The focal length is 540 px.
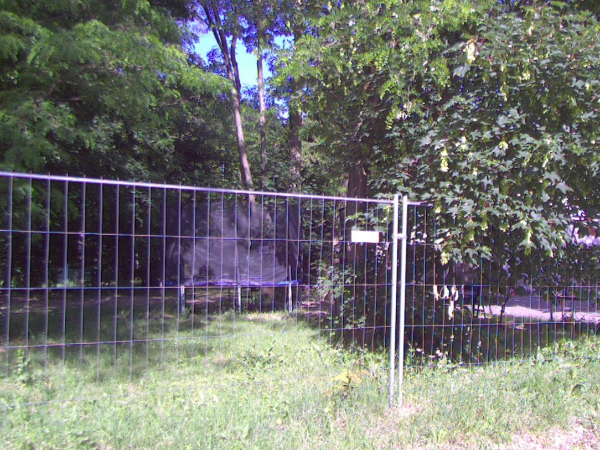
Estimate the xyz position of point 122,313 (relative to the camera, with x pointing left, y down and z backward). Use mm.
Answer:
(4404, 2110, -13685)

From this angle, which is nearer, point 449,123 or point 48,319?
point 449,123

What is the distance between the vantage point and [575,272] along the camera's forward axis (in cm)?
826

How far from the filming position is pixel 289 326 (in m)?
10.0

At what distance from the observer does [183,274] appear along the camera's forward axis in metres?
15.0

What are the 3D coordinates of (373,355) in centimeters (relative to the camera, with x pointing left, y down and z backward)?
(-98, 165, -705)

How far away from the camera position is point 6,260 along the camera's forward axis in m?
23.1

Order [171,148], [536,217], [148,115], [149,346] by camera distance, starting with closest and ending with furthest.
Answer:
[536,217]
[148,115]
[149,346]
[171,148]

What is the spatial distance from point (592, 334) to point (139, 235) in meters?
16.7

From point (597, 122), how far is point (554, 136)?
2.00 feet

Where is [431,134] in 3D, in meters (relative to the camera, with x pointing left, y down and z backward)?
(-1.12, -0.73, -4.66)

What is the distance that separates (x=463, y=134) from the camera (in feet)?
15.9

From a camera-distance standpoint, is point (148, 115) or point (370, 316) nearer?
point (148, 115)

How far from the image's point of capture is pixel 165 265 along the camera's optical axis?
1371 cm

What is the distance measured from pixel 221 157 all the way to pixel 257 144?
38.5 feet

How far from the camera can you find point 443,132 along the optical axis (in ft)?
17.5

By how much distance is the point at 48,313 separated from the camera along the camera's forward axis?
12.9 m

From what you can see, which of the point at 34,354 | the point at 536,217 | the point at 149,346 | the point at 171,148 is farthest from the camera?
the point at 171,148

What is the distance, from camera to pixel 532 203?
4.56 m

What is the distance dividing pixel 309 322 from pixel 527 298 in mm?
17350

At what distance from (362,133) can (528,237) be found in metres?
3.13

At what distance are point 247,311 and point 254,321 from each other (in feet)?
6.81

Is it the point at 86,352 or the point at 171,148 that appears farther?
the point at 171,148
